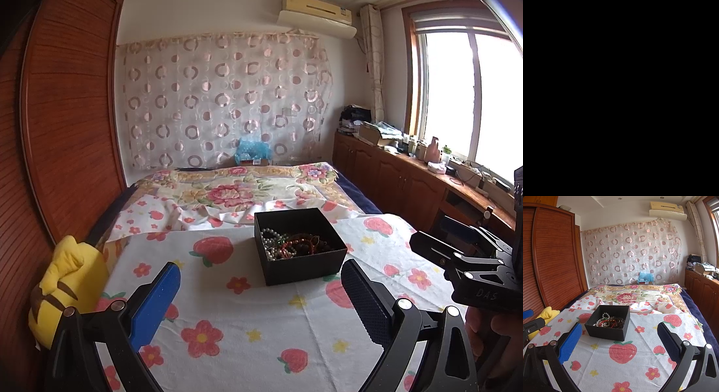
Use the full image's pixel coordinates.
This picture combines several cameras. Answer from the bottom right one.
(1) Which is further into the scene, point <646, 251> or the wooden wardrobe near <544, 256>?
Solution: point <646, 251>
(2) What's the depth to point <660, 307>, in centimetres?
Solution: 80.4
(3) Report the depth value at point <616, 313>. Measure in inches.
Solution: 14.5
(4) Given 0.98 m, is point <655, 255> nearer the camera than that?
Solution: no
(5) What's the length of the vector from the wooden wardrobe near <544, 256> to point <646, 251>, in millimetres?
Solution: 1872
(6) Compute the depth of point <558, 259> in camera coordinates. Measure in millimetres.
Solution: 892
